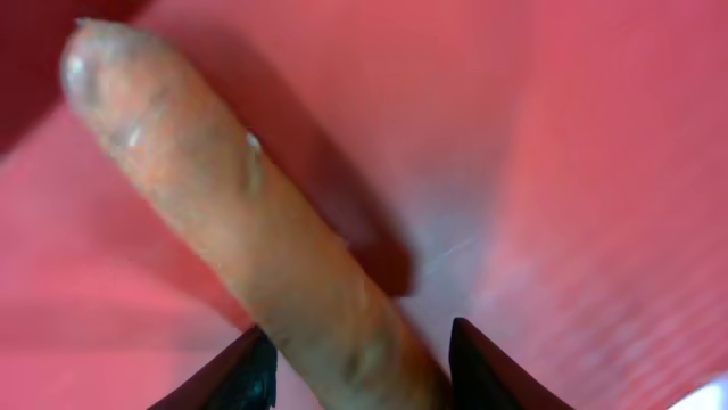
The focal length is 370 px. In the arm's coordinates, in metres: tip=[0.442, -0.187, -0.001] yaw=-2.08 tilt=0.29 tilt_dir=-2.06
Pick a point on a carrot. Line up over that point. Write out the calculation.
Carrot: at (228, 195)
Going straight down, the gripper lands at: (361, 336)
Offset right in the picture ≈ -0.026 m
Offset up in the picture ≈ 0.046 m
Picture right, in the arm's axes = (cos(yaw), sin(yaw)) = (cos(-2.08), sin(-2.08)) = (-0.487, -0.873)
Picture up, in the arm's axes = (-sin(yaw), cos(yaw)) = (0.873, -0.487)
Move = offset right × picture right + offset up × picture up = -0.026 × (-0.487, -0.873) + 0.046 × (0.873, -0.487) = (0.053, 0.000) m
Goal = tip + move = (0.442, -0.187) + (0.053, 0.000) = (0.495, -0.187) m
Distance to move = √(0.053² + 0.000²) = 0.053 m
Lined up before the move (within 0.02 m)? 0.053 ≥ 0.02, so no
